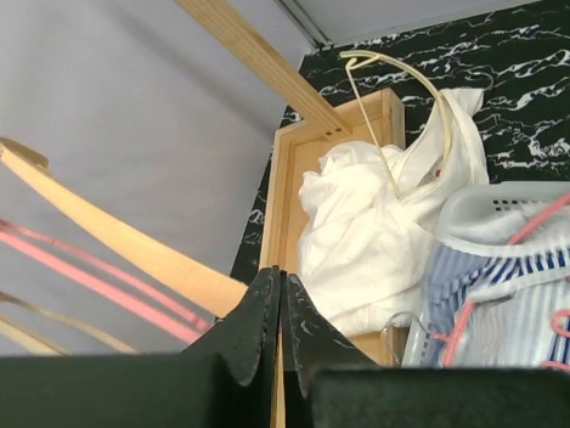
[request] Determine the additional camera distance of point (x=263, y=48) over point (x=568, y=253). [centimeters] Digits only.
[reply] 23.0
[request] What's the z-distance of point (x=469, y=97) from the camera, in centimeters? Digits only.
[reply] 69.6
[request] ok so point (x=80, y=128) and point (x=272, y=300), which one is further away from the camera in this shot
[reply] point (x=80, y=128)
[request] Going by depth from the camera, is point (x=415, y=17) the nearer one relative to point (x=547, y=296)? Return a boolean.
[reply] False
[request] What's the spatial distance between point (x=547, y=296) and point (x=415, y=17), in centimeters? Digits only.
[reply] 60.2
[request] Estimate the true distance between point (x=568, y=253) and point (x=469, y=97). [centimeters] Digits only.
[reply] 33.6
